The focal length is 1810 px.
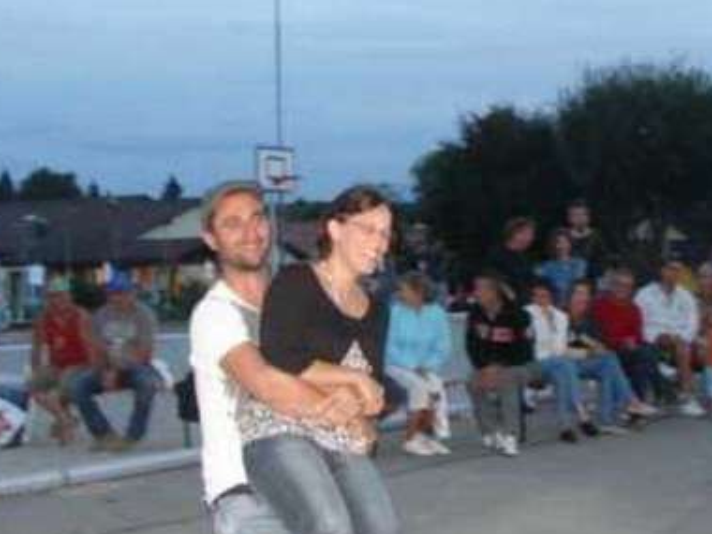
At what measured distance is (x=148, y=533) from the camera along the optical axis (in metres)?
10.3

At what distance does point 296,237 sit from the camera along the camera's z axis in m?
43.2

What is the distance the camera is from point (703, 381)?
16.7m

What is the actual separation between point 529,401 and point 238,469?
37.4 feet

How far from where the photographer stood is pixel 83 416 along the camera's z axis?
1432 centimetres

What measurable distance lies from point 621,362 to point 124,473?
4.96m

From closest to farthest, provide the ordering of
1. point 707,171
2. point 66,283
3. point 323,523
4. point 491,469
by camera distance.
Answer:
1. point 323,523
2. point 491,469
3. point 66,283
4. point 707,171

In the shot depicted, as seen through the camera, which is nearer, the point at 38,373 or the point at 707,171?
the point at 38,373

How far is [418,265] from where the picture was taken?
598 inches

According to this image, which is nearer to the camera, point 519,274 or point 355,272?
point 355,272

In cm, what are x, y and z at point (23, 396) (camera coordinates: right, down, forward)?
(-268, 104, 1484)

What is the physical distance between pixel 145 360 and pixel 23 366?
1361 centimetres

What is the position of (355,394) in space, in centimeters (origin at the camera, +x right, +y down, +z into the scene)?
(0, 33, 468)

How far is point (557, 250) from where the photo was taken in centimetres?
1703

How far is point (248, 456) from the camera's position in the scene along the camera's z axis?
15.6 feet

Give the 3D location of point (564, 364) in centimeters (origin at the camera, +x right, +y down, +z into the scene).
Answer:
(173, 81, 1493)

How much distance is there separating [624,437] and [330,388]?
10.5 meters

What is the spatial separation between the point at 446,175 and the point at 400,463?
173 ft

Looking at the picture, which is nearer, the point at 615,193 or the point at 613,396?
the point at 613,396

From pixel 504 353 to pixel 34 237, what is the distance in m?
59.9

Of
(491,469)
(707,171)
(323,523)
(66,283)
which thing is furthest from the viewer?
(707,171)

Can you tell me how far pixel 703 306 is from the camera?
1688 cm

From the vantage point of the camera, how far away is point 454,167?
65509 millimetres
